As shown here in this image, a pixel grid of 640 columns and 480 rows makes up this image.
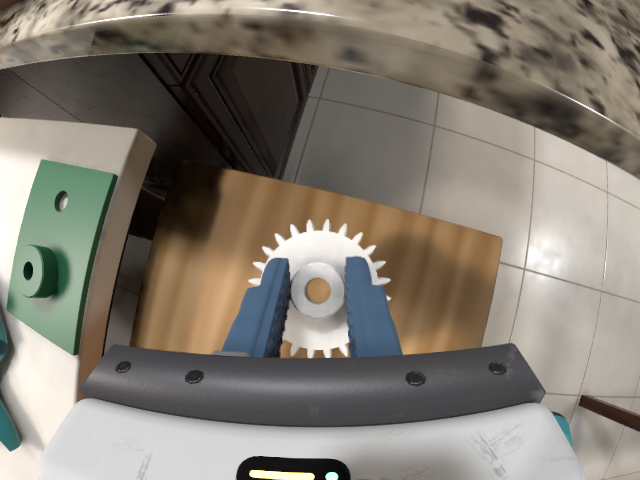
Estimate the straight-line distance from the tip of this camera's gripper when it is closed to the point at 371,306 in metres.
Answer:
0.051

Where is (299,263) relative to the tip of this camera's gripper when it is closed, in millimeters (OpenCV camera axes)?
(-10, -5, 11)

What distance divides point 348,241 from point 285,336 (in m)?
0.061

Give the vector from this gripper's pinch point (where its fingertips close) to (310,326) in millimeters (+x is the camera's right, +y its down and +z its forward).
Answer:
(-4, 29, 6)

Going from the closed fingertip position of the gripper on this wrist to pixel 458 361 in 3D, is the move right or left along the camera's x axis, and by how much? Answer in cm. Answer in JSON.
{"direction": "right", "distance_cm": 3.4}

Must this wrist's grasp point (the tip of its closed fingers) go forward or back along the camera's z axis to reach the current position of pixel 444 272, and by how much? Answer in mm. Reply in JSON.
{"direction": "forward", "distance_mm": 70}

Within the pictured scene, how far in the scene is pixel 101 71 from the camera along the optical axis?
29.2 cm

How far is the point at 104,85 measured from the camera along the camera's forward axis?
1.075 ft

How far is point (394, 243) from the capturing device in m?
0.238

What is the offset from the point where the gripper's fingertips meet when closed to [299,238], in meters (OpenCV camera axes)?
(-0.010, -0.018, 0.013)

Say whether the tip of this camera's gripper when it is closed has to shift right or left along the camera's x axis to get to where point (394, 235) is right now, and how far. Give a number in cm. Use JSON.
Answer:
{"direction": "right", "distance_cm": 5.7}

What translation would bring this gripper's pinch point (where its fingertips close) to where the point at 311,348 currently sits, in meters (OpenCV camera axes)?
(-0.003, 0.040, 0.005)

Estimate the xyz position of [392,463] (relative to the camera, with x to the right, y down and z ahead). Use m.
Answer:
(0.012, 0.038, 0.046)

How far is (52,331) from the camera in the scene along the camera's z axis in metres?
0.174

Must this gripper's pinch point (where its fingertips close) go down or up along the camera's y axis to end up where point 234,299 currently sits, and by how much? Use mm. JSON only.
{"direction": "down", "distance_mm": 27}

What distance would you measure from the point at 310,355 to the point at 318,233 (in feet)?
0.216

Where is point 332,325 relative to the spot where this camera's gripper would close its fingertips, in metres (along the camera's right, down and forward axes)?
(0.008, 0.028, 0.006)

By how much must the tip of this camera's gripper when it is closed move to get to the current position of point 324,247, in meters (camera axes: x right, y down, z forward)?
(0.004, -0.013, 0.012)

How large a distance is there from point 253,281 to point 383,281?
70mm

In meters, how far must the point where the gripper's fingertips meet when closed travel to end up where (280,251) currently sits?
0.026
